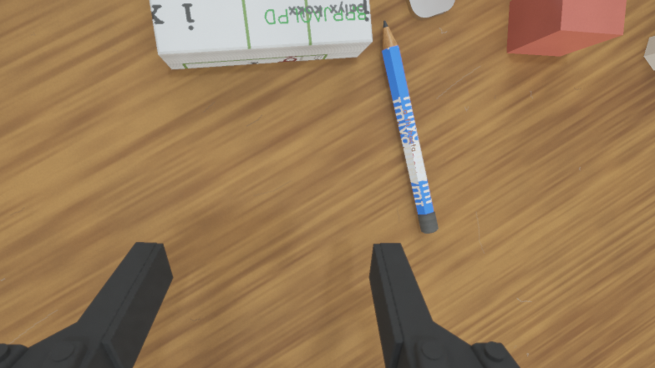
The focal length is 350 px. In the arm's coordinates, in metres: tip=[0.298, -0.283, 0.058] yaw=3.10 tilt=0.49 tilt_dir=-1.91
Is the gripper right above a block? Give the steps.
Block: at (562, 25)
Spot straight below the gripper: (265, 229)
Error right in the image ≈ 0.131 m
Error up in the image ≈ 0.095 m
Image right, in the arm's axes = (cos(yaw), sin(yaw)) = (cos(3.10), sin(3.10)) = (-0.999, 0.042)
Image up, in the arm's axes = (-sin(yaw), cos(yaw)) = (-0.042, -0.999)
Move = error right × image right + error up × image up = 0.131 × (-0.999, 0.042) + 0.095 × (-0.042, -0.999) = (-0.135, -0.089) m
Target = tip + move = (0.298, -0.283) + (-0.135, -0.089) = (0.163, -0.372) m
Length of the move = √((-0.135)² + (-0.089)²) = 0.162 m
Lined up (within 0.02 m)? 0.162 ≥ 0.02, so no
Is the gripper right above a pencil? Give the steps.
Pencil: at (408, 132)
Spot straight below the gripper: (265, 229)
Error right in the image ≈ 0.072 m
Error up in the image ≈ 0.049 m
Image right, in the arm's axes = (cos(yaw), sin(yaw)) = (cos(3.10), sin(3.10)) = (-0.999, 0.042)
Image up, in the arm's axes = (-sin(yaw), cos(yaw)) = (-0.042, -0.999)
Move = error right × image right + error up × image up = 0.072 × (-0.999, 0.042) + 0.049 × (-0.042, -0.999) = (-0.074, -0.046) m
Target = tip + move = (0.298, -0.283) + (-0.074, -0.046) = (0.224, -0.329) m
Length of the move = √((-0.074)² + (-0.046)²) = 0.087 m
Lined up (within 0.02 m)? 0.087 ≥ 0.02, so no
